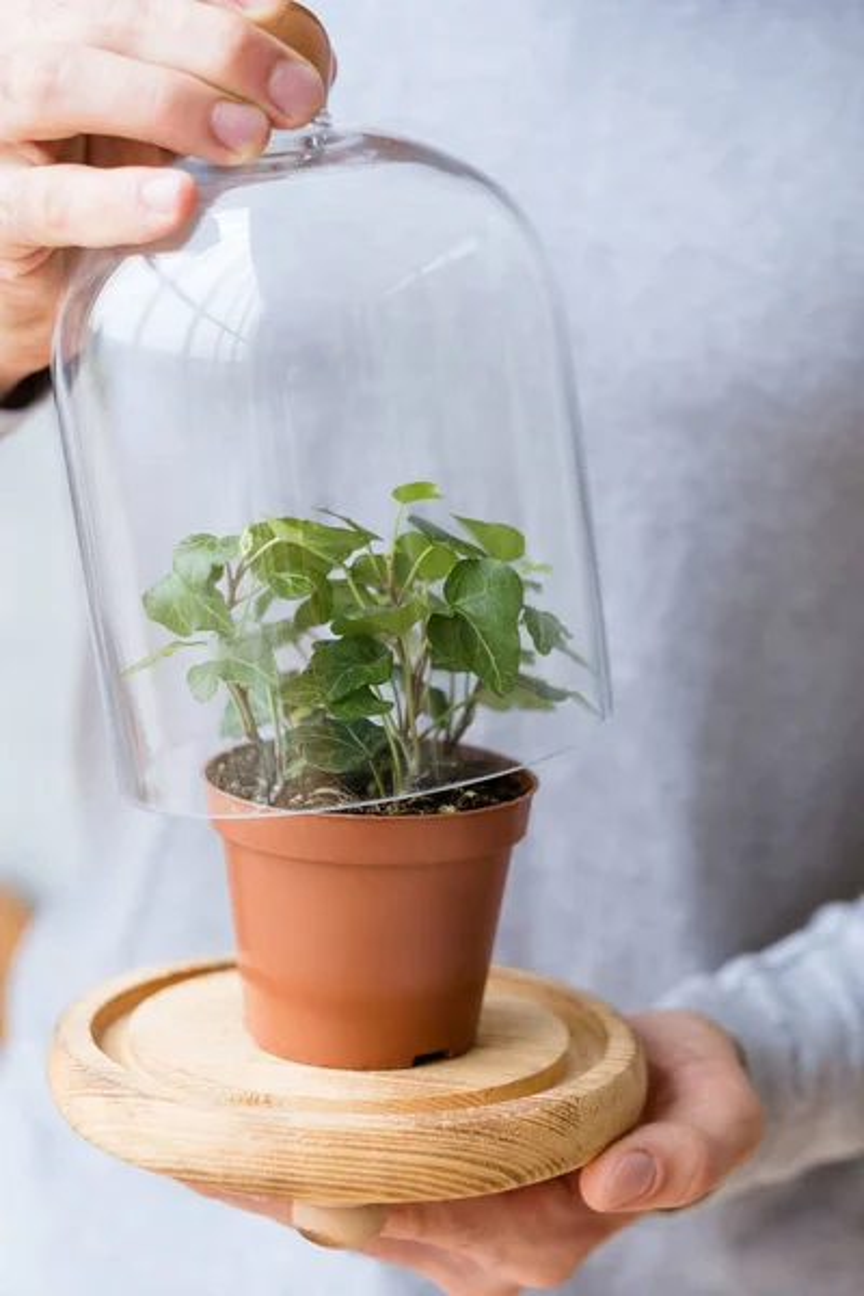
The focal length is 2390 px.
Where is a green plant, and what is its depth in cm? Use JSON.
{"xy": [357, 638], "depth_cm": 68.1}
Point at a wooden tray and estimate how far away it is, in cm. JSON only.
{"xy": [342, 1122], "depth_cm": 64.6}
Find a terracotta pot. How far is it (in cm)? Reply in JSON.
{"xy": [368, 929], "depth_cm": 70.2}
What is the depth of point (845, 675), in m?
0.934
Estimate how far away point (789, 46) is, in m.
0.914
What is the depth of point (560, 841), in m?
0.937
